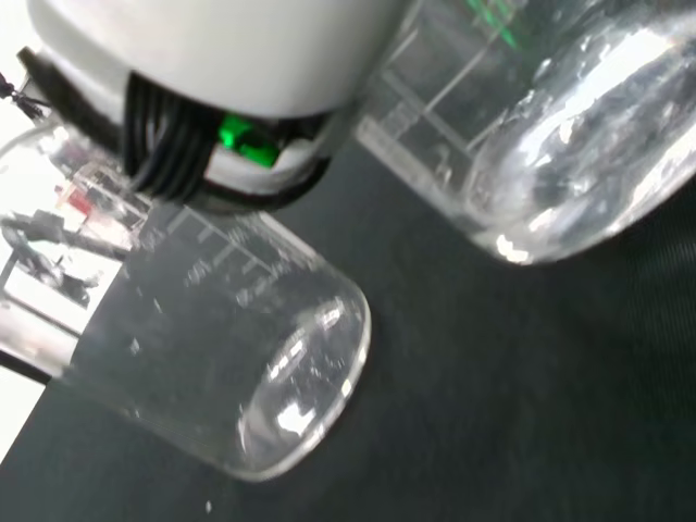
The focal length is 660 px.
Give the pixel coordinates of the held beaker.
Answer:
[545,120]

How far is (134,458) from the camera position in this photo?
0.264 m

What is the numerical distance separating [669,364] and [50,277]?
12.1 centimetres

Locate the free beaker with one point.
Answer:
[218, 359]

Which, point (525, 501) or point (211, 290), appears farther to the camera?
point (211, 290)

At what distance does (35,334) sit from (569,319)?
4.39 inches

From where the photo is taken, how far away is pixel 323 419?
0.548 ft

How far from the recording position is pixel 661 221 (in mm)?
123

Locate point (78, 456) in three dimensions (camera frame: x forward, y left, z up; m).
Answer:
(0.325, 0.132, -0.094)

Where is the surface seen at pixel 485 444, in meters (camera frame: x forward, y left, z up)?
(0.124, -0.025, -0.034)

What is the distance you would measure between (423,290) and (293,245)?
0.037 meters

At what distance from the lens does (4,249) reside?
0.138 m

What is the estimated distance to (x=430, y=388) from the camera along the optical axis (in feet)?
0.479

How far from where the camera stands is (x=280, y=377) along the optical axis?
6.56 inches

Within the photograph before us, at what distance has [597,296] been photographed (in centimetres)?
12.4

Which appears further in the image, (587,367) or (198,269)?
(198,269)

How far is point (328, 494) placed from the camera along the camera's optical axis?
5.96 inches

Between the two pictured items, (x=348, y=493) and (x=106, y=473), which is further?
(x=106, y=473)
